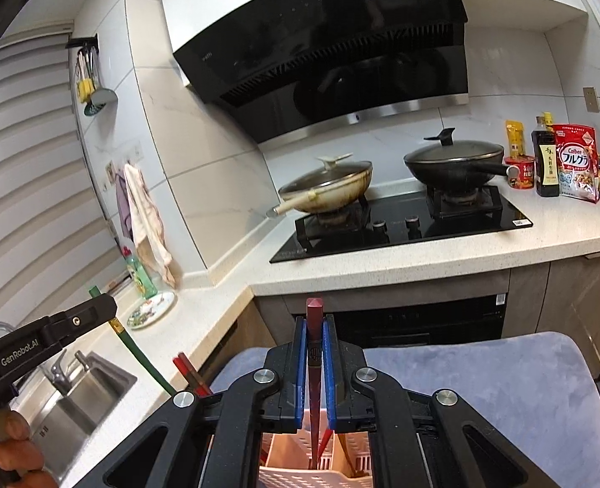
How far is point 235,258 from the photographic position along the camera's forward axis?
88.0 centimetres

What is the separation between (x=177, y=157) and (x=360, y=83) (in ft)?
2.172

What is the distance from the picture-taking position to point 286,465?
0.203m

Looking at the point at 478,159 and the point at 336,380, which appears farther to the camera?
the point at 478,159

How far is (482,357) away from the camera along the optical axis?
31.0cm

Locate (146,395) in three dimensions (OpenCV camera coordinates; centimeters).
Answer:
(-31.8, 29.7, 39.2)

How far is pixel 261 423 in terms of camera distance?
5.9cm

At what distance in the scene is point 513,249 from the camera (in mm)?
421

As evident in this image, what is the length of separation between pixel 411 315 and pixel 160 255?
2.460ft

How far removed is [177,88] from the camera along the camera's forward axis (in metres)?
0.706

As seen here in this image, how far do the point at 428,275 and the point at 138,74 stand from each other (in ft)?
3.215

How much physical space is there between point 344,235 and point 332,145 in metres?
0.467

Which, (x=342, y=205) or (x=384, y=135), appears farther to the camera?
(x=384, y=135)

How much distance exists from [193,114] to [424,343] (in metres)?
1.031

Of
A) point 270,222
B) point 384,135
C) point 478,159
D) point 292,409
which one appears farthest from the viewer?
point 270,222

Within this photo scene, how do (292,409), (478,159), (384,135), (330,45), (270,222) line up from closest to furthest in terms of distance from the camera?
(292,409), (478,159), (330,45), (384,135), (270,222)

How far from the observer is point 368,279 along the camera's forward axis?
0.574m

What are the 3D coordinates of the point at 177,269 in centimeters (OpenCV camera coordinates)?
(-41.9, 8.1, 81.6)

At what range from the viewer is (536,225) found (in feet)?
1.497

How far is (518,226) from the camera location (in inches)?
18.72

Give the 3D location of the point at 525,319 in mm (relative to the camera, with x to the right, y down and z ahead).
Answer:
(598, 191, 474)

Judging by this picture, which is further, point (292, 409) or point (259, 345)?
point (259, 345)

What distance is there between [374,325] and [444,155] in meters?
0.496
